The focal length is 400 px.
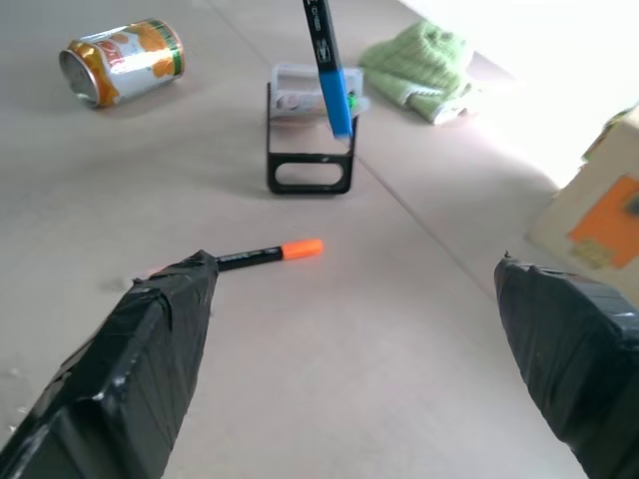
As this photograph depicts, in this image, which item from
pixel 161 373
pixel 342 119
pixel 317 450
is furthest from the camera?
pixel 342 119

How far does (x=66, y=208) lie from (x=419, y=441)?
27.8cm

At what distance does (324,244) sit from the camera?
300mm

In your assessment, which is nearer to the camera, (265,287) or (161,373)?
(161,373)

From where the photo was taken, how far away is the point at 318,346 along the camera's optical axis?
0.805ft

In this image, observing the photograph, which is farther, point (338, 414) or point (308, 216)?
point (308, 216)

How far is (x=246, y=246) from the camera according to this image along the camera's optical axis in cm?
28.5

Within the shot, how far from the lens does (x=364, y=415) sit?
22.3 cm

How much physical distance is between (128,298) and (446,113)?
0.46m

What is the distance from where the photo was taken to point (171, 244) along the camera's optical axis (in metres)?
0.28

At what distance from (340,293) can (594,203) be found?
0.20 m

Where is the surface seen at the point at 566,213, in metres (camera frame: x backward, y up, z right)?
(-0.309, 0.021, 0.201)

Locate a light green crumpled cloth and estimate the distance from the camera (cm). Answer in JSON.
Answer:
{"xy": [423, 54], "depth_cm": 44.2}

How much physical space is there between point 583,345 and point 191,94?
0.41 metres

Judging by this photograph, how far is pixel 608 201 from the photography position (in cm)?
27.8

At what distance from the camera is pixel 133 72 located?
0.36 meters

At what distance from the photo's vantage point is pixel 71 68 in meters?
0.35

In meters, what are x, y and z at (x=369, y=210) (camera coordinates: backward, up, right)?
(-0.336, 0.025, 0.048)

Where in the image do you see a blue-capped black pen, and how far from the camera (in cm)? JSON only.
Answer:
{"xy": [327, 62], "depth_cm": 24.9}
